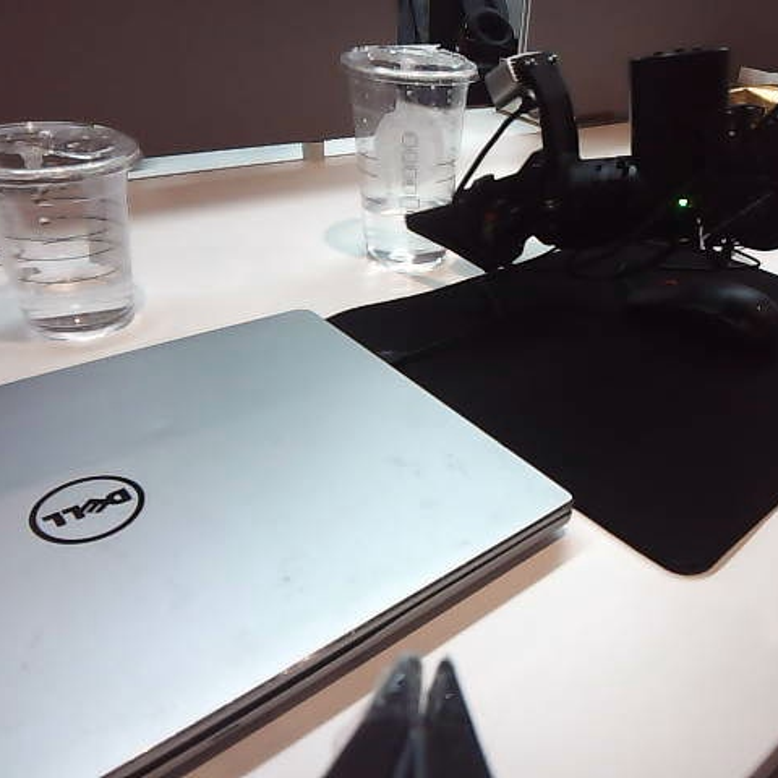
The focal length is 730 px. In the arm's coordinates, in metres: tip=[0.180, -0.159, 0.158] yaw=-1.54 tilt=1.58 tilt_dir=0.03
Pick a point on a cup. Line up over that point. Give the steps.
Cup: at (47, 182)
Where the gripper would land: below the picture
Offset right in the picture ≈ -0.229 m
Offset up in the picture ≈ 0.324 m
Picture right, in the arm's axes = (cos(yaw), sin(yaw)) = (cos(-1.54), sin(-1.54)) = (0.031, -1.000)
Picture up, in the arm's axes = (-sin(yaw), cos(yaw)) = (1.000, 0.031)
Move = offset right × picture right + offset up × picture up = -0.229 × (0.031, -1.000) + 0.324 × (1.000, 0.031) = (0.317, 0.239) m
Goal = tip + move = (0.180, -0.159) + (0.317, 0.239) = (0.497, 0.080) m
Length of the move = √(0.317² + 0.239²) = 0.397 m
Lined up before the move (within 0.02 m)? 0.397 ≥ 0.02, so no
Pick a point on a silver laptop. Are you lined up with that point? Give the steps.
Silver laptop: at (213, 514)
Where the gripper would land: below the picture
Offset right in the picture ≈ -0.101 m
Offset up in the picture ≈ 0.168 m
Picture right, in the arm's axes = (cos(yaw), sin(yaw)) = (cos(-1.54), sin(-1.54)) = (0.031, -1.000)
Picture up, in the arm's axes = (-sin(yaw), cos(yaw)) = (1.000, 0.031)
Move = offset right × picture right + offset up × picture up = -0.101 × (0.031, -1.000) + 0.168 × (1.000, 0.031) = (0.165, 0.106) m
Goal = tip + move = (0.180, -0.159) + (0.165, 0.106) = (0.345, -0.053) m
Length of the move = √(0.165² + 0.106²) = 0.196 m
Lined up (within 0.02 m)? 0.196 ≥ 0.02, so no
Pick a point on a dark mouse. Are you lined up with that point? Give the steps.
Dark mouse: at (713, 307)
Where the gripper would land: below the picture
Offset right in the picture ≈ 0.154 m
Offset up in the picture ≈ 0.399 m
Picture right, in the arm's axes = (cos(yaw), sin(yaw)) = (cos(-1.54), sin(-1.54)) = (0.031, -1.000)
Picture up, in the arm's axes = (-sin(yaw), cos(yaw)) = (1.000, 0.031)
Move = offset right × picture right + offset up × picture up = 0.154 × (0.031, -1.000) + 0.399 × (1.000, 0.031) = (0.404, -0.142) m
Goal = tip + move = (0.180, -0.159) + (0.404, -0.142) = (0.584, -0.301) m
Length of the move = √(0.404² + (-0.142)²) = 0.428 m
Lined up (within 0.02 m)? 0.428 ≥ 0.02, so no
